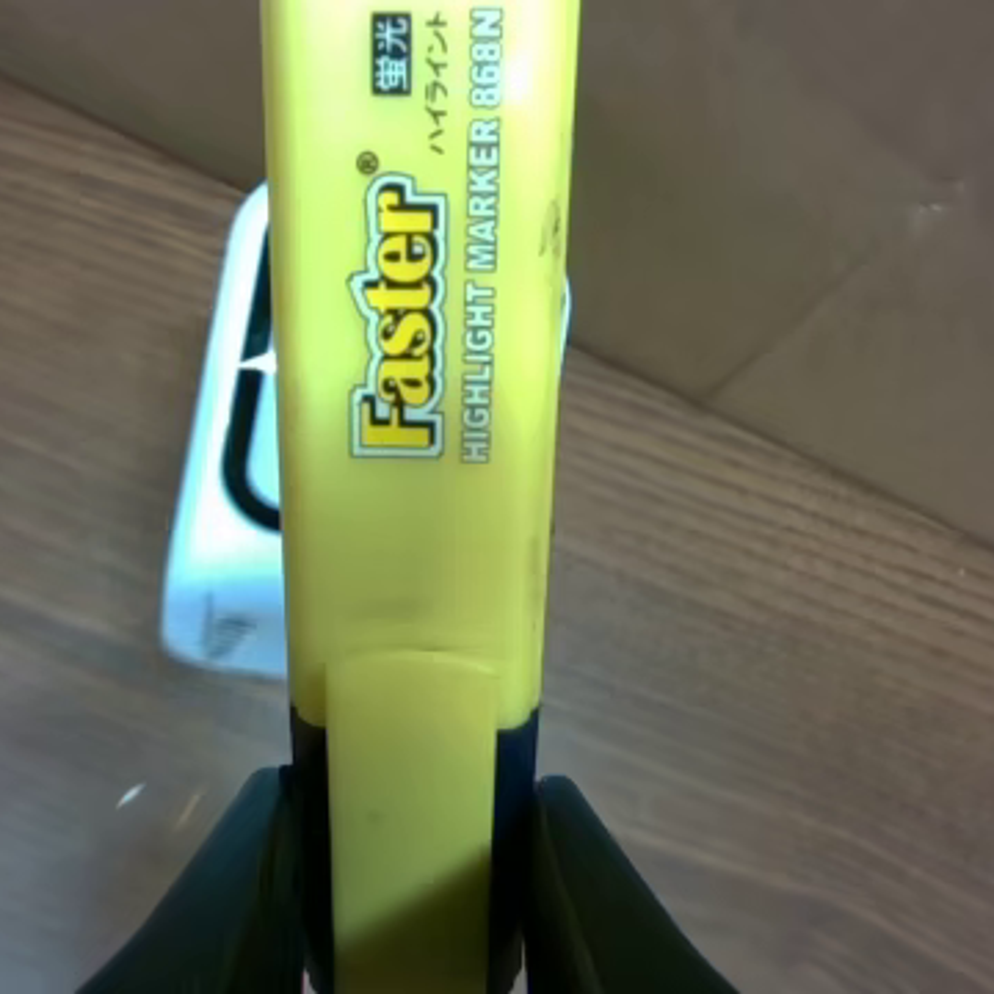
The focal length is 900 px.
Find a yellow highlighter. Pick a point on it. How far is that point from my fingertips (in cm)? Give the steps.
Where the fingertips would meet: pixel (423, 822), depth: about 9.5 cm
Yellow highlighter: pixel (418, 84), depth: about 6.7 cm
Ahead = object depth - fingertip depth = 6.7 - 9.5 = -2.8 cm
Right of the fingertips: about 0.0 cm
Down from the fingertips: about -6.6 cm
Total distance = sqrt(ahead^2 + right^2 + down^2) = sqrt((-2.8)^2 + 0.0^2 + (-6.6)^2) = 7.2 cm
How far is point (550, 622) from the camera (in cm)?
29.6
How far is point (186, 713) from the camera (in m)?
0.258
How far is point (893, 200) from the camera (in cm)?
25.4
